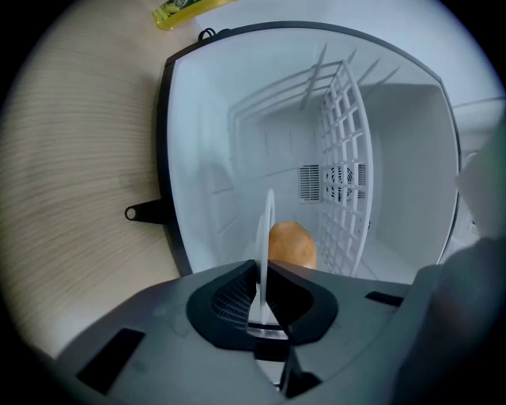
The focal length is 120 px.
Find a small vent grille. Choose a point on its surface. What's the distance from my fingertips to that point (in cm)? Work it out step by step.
Where the fingertips would meet: pixel (262, 256), depth ≈ 11.0 cm
Small vent grille: pixel (310, 172), depth ≈ 27.2 cm
Ahead = object depth − fingertip depth = 27.2 − 11.0 = 16.2 cm
Right of the fingertips ≈ 12.9 cm
Down from the fingertips ≈ -12.7 cm
Total distance = √(ahead² + right² + down²) = √(16.2² + 12.9² + (-12.7)²) = 24.3 cm
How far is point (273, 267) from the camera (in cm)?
8.5
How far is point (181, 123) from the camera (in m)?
0.098
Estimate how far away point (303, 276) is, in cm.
6.9
